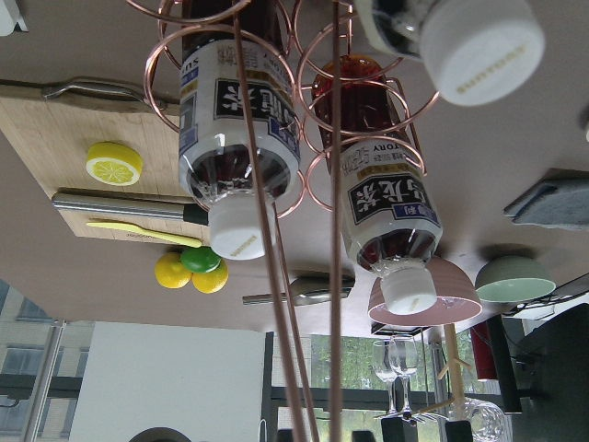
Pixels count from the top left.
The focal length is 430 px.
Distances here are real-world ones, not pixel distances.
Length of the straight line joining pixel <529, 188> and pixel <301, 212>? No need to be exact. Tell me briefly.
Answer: I get 31 cm.
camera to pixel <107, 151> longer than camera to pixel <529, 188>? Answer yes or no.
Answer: no
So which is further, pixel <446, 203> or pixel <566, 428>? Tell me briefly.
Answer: I'd go with pixel <566, 428>.
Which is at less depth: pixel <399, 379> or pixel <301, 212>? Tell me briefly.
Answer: The nearer one is pixel <301, 212>.
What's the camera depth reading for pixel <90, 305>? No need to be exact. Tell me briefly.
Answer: Looks like 111 cm.
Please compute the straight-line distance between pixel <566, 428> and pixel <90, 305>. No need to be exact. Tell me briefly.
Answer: Around 114 cm, point to point.
